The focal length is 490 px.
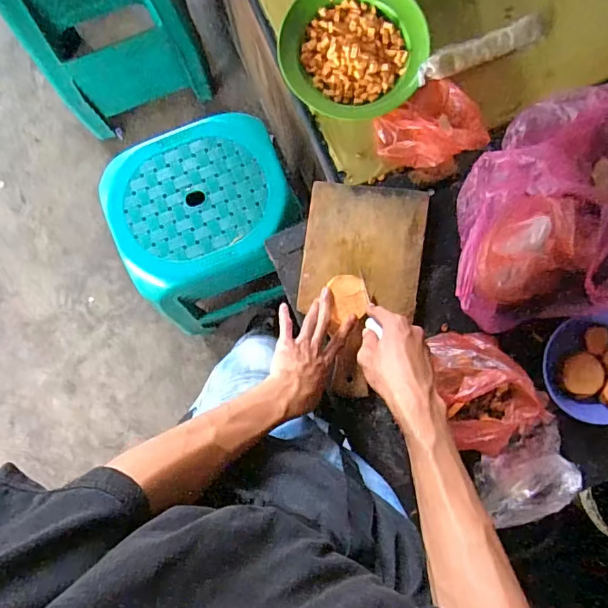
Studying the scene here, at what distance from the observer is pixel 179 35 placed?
48.08 inches

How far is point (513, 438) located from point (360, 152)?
1.516ft

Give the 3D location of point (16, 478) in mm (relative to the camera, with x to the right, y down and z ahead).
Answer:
(-203, 123, 330)

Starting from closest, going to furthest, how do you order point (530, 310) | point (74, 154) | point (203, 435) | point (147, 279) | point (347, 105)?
point (203, 435) → point (530, 310) → point (347, 105) → point (147, 279) → point (74, 154)

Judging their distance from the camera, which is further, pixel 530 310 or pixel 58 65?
pixel 58 65

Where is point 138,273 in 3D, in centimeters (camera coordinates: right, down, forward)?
(-28.9, -5.2, 83.8)

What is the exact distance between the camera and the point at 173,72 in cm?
132.5

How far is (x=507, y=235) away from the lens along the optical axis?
2.056 feet

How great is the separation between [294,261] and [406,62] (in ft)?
1.10

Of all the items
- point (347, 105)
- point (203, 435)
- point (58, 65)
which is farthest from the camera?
point (58, 65)

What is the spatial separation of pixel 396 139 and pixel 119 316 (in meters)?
1.02

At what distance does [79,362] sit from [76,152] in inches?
25.37

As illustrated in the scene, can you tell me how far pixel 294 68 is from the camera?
0.73 m

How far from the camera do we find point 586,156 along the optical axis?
67.8 cm

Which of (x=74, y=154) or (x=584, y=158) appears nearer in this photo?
(x=584, y=158)

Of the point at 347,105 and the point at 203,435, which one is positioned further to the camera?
the point at 347,105

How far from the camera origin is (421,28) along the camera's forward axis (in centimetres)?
71.5

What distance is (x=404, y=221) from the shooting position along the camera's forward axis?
69.6 cm

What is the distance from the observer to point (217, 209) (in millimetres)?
823

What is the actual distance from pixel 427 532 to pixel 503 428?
0.20 meters

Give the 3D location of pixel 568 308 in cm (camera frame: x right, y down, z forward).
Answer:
(34.4, 0.7, 64.7)

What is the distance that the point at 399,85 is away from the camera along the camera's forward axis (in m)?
0.73

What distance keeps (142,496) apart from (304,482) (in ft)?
0.56
